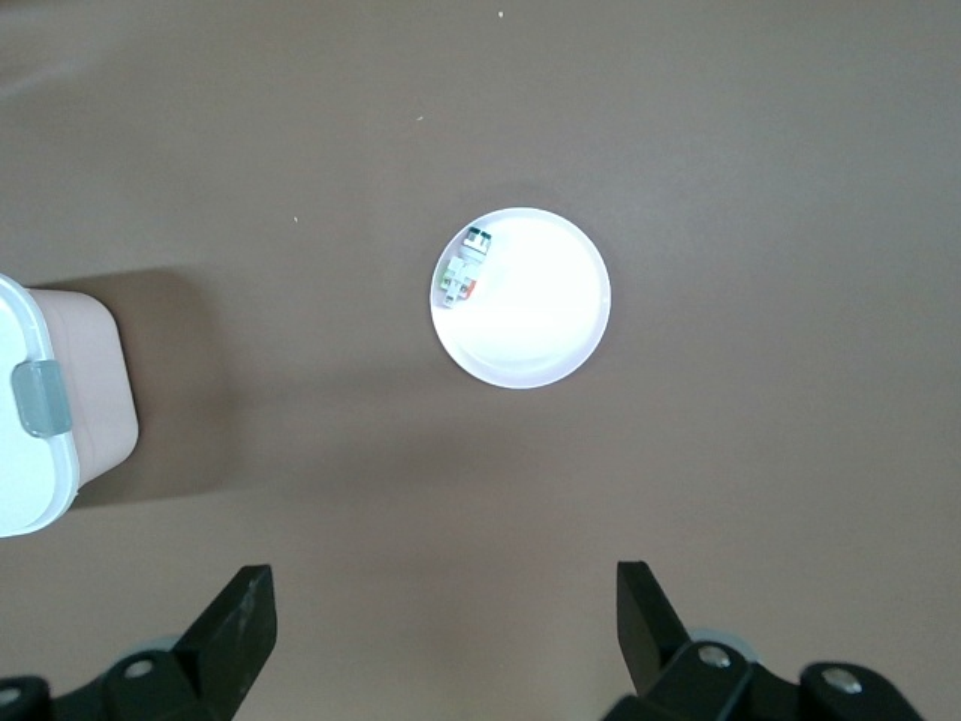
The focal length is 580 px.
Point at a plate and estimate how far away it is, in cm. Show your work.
Position in the image: (535, 332)
Edge pixels: (520, 208), (520, 389)
Apparent size = 389 - 208 = 181 px
True size: about 18.7 cm
Depth = focal length * true size / apparent size = 580 * 18.7 / 181 = 59.9 cm
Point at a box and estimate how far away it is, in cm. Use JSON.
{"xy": [44, 406], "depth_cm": 49.2}
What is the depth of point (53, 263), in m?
0.637
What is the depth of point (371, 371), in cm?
63.2
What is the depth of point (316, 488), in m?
0.654
